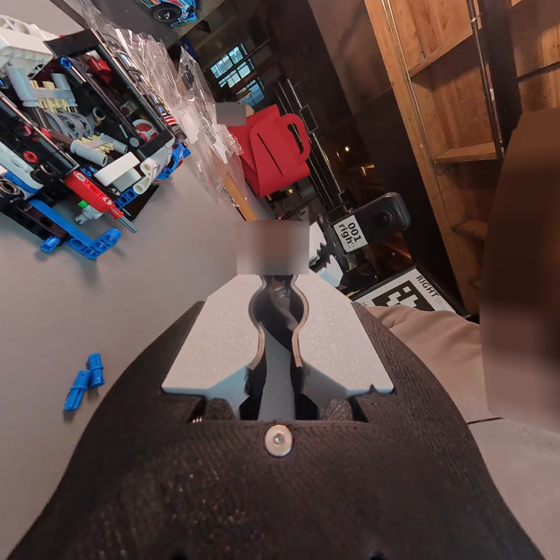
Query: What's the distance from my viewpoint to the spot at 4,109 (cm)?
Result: Looks like 10.5 centimeters.
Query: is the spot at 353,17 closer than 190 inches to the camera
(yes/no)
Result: Yes
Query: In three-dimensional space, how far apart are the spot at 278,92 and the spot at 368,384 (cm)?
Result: Looks like 581.1 centimeters.
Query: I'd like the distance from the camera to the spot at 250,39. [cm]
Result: Roughly 406.5 centimeters.
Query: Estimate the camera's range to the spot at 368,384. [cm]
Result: That's 6.5 centimeters.
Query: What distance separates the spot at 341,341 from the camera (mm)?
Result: Depth: 79 millimeters.
